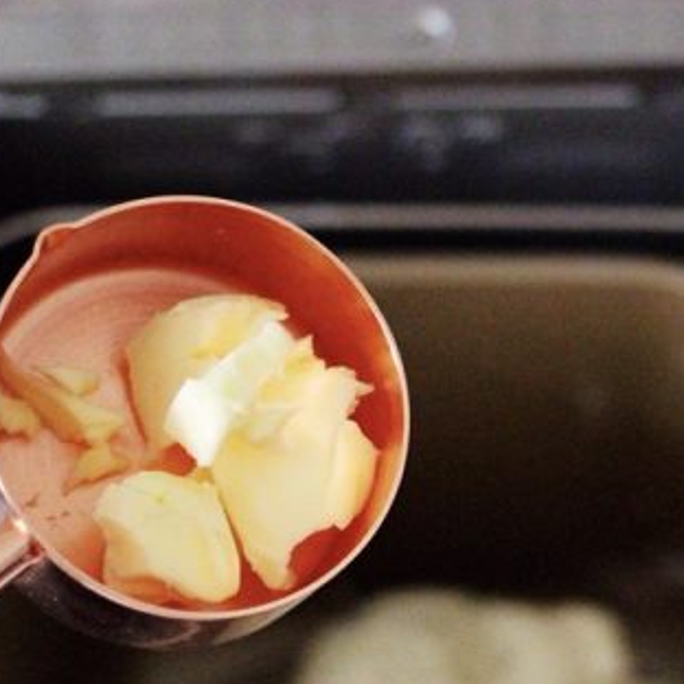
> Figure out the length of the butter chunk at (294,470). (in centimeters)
3 centimeters
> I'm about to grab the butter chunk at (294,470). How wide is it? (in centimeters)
2 centimeters
